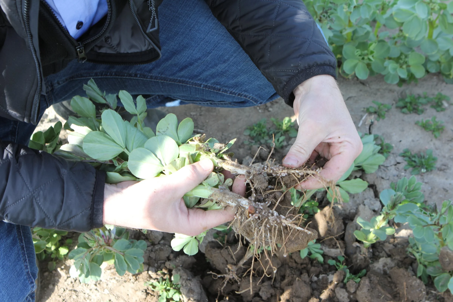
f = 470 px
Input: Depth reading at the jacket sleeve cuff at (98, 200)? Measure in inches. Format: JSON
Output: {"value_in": 24.7}
